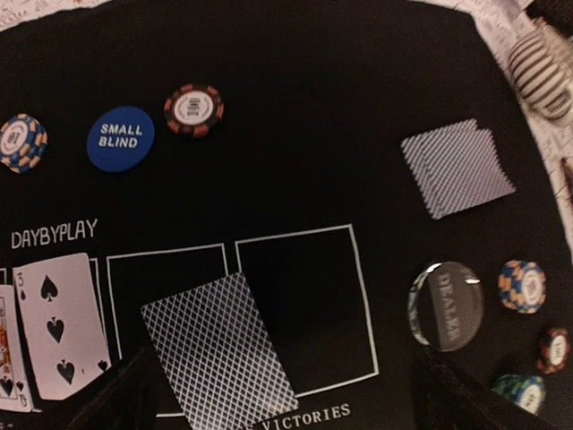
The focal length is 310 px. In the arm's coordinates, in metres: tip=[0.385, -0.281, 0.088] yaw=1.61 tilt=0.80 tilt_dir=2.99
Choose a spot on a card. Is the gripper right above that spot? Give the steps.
Card: pixel (55, 288)
Going straight down, the gripper lands at: (262, 345)
Gap right in the picture ≈ -0.125 m
Gap up in the picture ≈ 0.022 m
Picture right, in the arm's axes = (cos(yaw), sin(yaw)) = (cos(1.61), sin(1.61)) = (-0.039, 0.999)
Picture up, in the arm's axes = (-sin(yaw), cos(yaw)) = (-0.999, -0.039)
Move = gap right × picture right + gap up × picture up = -0.125 × (-0.039, 0.999) + 0.022 × (-0.999, -0.039) = (-0.017, -0.126) m
Target = tip + move = (0.385, -0.281) + (-0.017, -0.126) = (0.368, -0.407) m
Length of the move = √((-0.017)² + (-0.126)²) = 0.127 m
Lined up (within 0.02 m)? 0.127 ≥ 0.02, so no
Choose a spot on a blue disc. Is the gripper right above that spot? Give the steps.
Blue disc: pixel (120, 139)
Going straight down, the gripper lands at: (262, 345)
Gap right in the picture ≈ -0.094 m
Gap up in the picture ≈ 0.119 m
Picture right, in the arm's axes = (cos(yaw), sin(yaw)) = (cos(1.61), sin(1.61)) = (-0.039, 0.999)
Picture up, in the arm's axes = (-sin(yaw), cos(yaw)) = (-0.999, -0.039)
Move = gap right × picture right + gap up × picture up = -0.094 × (-0.039, 0.999) + 0.119 × (-0.999, -0.039) = (-0.115, -0.099) m
Target = tip + move = (0.385, -0.281) + (-0.115, -0.099) = (0.270, -0.380) m
Length of the move = √((-0.115)² + (-0.099)²) = 0.152 m
Lined up (within 0.02 m)? 0.152 ≥ 0.02, so no
